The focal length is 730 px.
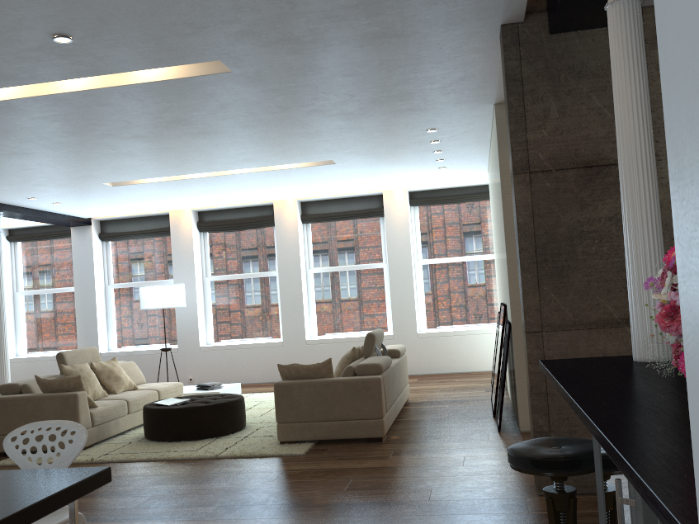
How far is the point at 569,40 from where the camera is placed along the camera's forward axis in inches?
182

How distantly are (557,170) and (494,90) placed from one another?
6.13ft

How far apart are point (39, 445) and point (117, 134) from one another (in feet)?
13.4

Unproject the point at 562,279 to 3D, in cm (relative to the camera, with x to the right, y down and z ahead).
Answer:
(133, 11, 457)

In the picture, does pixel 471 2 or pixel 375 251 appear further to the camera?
pixel 375 251

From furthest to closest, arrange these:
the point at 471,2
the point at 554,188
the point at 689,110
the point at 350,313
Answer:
the point at 350,313 > the point at 554,188 > the point at 471,2 > the point at 689,110

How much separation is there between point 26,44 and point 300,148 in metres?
3.89

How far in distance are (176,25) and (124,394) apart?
531cm

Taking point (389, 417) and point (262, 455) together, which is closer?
point (262, 455)

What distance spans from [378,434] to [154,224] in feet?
25.0

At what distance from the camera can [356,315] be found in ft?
40.2

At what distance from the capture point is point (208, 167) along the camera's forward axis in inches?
346

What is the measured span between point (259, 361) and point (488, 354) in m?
3.75

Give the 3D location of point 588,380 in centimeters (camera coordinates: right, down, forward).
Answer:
(92, 46, 282)

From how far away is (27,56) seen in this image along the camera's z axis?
469cm

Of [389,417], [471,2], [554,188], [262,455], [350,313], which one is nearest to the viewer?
[471,2]

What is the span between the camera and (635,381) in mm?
2702

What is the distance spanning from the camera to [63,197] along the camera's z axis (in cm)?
1027

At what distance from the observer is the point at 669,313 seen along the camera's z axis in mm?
1749

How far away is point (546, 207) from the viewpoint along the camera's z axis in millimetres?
4604

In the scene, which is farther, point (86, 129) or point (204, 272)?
point (204, 272)

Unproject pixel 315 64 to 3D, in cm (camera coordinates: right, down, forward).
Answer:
(-24, -141, 525)

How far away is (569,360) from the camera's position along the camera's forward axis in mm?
3611
